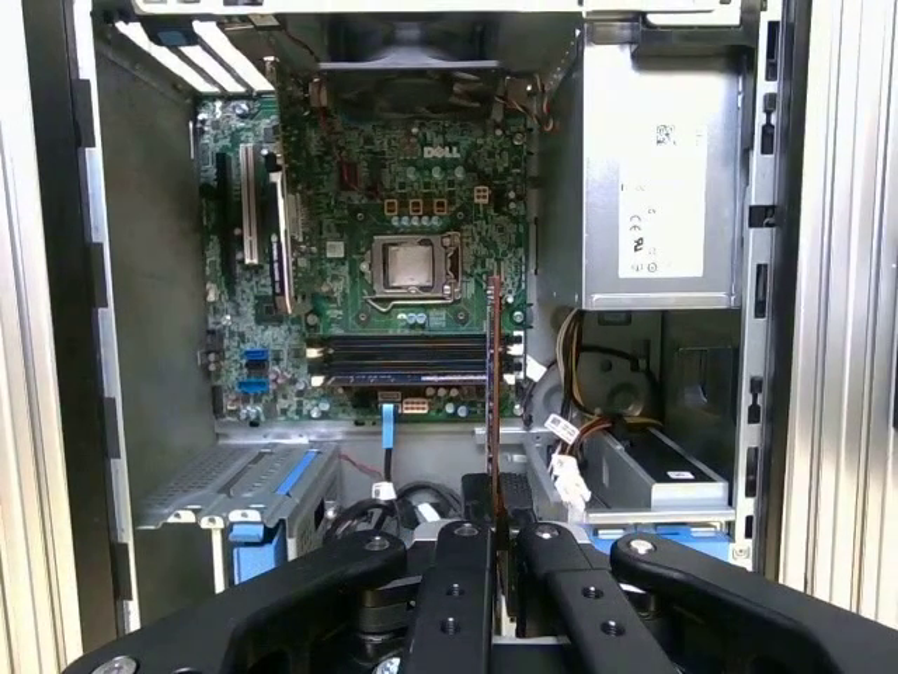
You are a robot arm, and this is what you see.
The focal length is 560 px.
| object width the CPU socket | 0.07 meters |
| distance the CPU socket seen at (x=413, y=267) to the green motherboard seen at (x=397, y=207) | 0.05 meters |
